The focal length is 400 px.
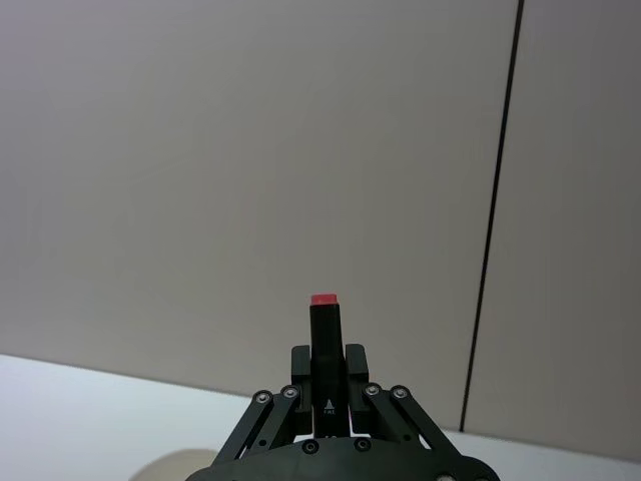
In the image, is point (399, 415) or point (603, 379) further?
point (603, 379)

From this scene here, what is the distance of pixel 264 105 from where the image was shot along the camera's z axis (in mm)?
362

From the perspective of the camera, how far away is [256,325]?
17.85 inches

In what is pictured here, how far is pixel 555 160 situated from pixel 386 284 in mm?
182

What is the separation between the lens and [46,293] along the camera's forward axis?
1.667ft

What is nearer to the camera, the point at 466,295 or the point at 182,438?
the point at 466,295

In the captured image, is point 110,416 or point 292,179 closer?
point 292,179

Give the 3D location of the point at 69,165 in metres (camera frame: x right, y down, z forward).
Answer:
(-0.275, -0.083, 0.433)

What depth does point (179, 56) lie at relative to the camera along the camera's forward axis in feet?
1.196

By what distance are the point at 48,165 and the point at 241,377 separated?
33.1 cm

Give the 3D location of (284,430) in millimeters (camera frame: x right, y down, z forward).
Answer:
(-11, 62, 128)

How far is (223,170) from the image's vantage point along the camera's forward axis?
0.395m

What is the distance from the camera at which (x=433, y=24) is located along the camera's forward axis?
306mm

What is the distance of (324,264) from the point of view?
40.5cm

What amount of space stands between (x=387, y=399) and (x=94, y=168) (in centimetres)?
41.7

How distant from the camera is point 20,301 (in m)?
0.523

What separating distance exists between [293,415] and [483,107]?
0.285 metres

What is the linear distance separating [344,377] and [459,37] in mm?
280

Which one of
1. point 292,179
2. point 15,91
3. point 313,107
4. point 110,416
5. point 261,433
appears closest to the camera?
point 261,433

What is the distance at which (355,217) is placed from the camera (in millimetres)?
379

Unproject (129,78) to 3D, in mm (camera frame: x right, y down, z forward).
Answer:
(-184, -159, 383)

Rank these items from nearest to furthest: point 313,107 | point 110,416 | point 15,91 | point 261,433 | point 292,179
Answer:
point 261,433 → point 313,107 → point 292,179 → point 15,91 → point 110,416

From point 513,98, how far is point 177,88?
0.979ft
